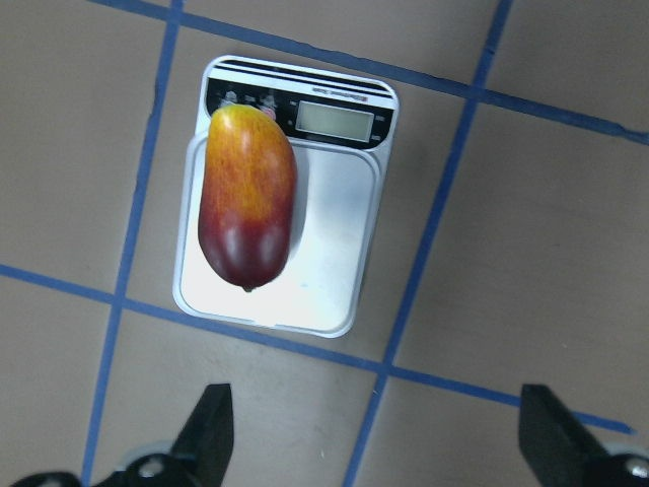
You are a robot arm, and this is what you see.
**What's the depth to the surface at [228, 167]? Measure in cm. Reply in plain English.**
Roughly 29.3 cm from the viewpoint.

**What's the length of the vector from the surface at [456, 273] to the surface at [310, 434]? Measure in cm. Reply in plain English.**
I get 19.9 cm.

**Camera-to-surface at [456, 273] range? Measure in cm. Reply in plain English.**
Roughly 40.0 cm from the viewpoint.

**Pick the farther one: the surface at [291, 74] or the surface at [17, 320]. Reply in plain English.**
Farther: the surface at [17, 320]

**Give the depth of the surface at [456, 150] relative to the camera. Measure in cm. Reply in plain English.**
Around 37.7 cm.

**In the actual world, the surface at [456, 150] is how far from the surface at [326, 152]? Measure in cm. Reply in plain English.**
Straight line: 10.6 cm.

**Looking at this photo, would you say the surface at [310, 434] is nearer to the camera than the surface at [326, 152]? (yes/no)**
No

**Between the surface at [228, 167] and the surface at [17, 320], how far is it? Measure in cm. Reply in plain English.**
27.1 cm

